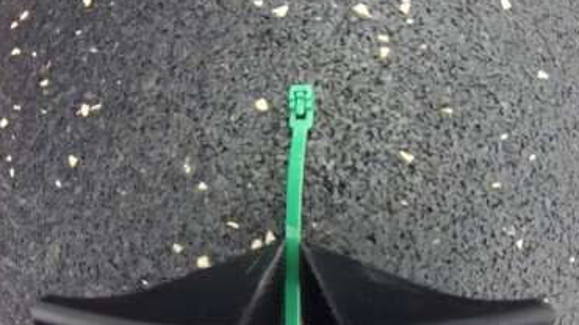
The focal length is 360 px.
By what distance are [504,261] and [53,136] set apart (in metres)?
0.191

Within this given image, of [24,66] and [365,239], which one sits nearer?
[365,239]

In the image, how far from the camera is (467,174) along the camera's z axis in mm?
118

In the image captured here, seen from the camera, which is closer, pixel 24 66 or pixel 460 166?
pixel 460 166

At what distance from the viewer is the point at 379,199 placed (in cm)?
11.9

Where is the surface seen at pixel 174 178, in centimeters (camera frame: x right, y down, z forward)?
(-4.2, 0.6, 12.5)

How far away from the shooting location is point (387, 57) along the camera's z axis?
0.126 m

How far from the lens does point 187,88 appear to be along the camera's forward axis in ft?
0.425

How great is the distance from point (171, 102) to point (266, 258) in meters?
0.077

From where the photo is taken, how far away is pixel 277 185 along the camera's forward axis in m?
0.122

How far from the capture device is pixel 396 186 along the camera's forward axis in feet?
0.390

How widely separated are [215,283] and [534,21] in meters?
0.164

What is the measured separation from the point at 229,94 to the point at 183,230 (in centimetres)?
5.2

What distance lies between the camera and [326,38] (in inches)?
5.06

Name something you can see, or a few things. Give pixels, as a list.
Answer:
- tie (298, 158)

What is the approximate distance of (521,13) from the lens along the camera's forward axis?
0.410 feet

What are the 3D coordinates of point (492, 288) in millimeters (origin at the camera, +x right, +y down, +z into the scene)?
(75, 47, 111)
